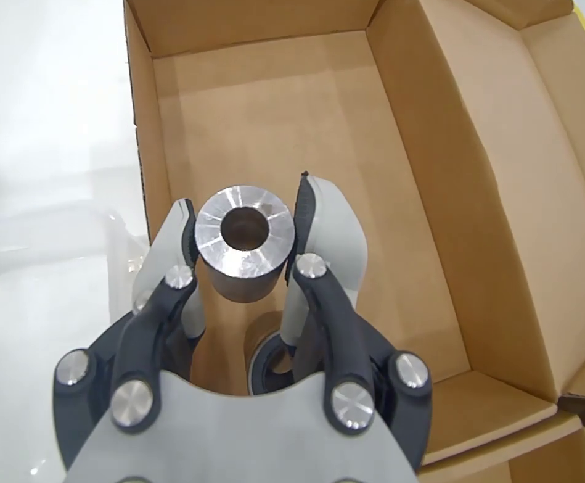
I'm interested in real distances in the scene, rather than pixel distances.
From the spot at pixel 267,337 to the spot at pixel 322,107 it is 7.4 in.
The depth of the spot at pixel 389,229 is 9.6 in.
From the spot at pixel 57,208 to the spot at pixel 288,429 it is 9.5 in.
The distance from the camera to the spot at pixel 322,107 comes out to 9.6 in.
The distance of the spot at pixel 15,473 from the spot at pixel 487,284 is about 13.9 in.
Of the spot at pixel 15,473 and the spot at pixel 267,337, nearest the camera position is the spot at pixel 267,337.
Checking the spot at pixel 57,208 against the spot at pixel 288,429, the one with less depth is the spot at pixel 288,429.
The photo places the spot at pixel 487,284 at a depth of 8.4 in.
